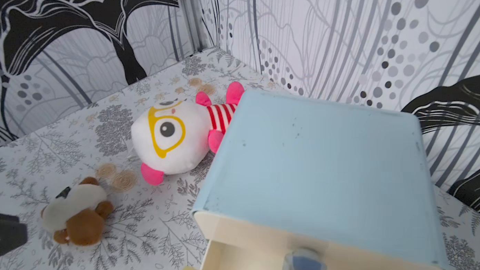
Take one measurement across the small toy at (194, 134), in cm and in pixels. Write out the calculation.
Real span ~ 9.2 cm
Opposite edges: (178, 100), (204, 156)
Apparent span = sqrt((204 - 178)**2 + (156 - 100)**2) = 62 px
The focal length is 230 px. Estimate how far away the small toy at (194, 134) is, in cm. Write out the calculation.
Depth = focal length * real span / apparent span = 230 * 9.2 / 62 = 34.1 cm
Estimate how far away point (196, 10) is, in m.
0.57
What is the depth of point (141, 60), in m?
0.57
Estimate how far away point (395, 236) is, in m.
0.15
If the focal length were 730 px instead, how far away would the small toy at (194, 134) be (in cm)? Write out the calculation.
Depth = focal length * real span / apparent span = 730 * 9.2 / 62 = 108.3 cm
